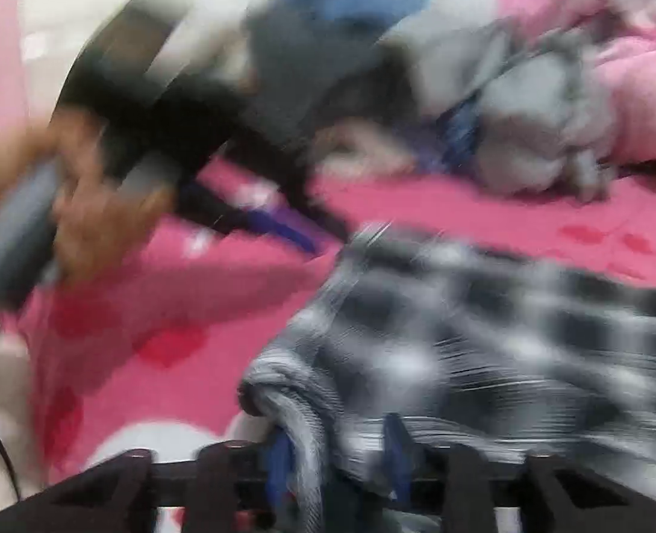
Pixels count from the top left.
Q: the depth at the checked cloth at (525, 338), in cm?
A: 22.1 centimetres
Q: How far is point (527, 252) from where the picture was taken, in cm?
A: 34.4 centimetres
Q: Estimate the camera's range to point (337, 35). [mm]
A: 451 millimetres
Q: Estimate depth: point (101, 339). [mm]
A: 234 millimetres
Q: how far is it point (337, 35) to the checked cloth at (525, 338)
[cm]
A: 38.5 centimetres
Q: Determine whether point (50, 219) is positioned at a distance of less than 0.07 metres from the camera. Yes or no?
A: No
